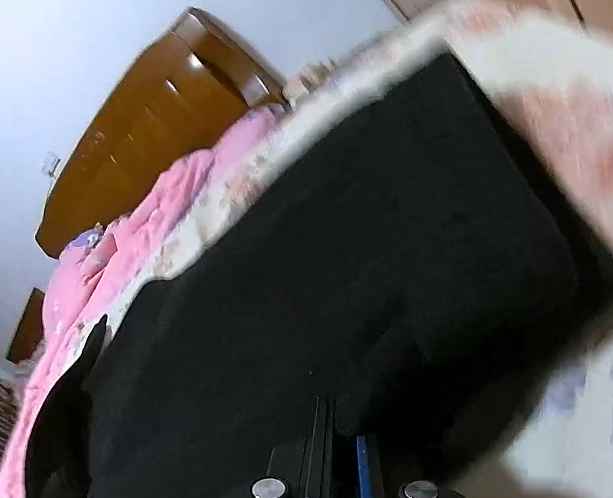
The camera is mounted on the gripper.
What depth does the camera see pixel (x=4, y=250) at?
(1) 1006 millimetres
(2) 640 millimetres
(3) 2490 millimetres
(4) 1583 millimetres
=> 3
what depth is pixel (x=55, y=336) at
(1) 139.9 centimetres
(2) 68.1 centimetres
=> 1
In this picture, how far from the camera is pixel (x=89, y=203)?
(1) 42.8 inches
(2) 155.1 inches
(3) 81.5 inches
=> 3
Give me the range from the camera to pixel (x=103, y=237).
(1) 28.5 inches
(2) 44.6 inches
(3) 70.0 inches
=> 3
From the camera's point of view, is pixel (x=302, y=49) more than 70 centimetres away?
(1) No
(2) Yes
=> 2
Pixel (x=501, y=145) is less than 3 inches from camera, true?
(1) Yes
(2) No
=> 2
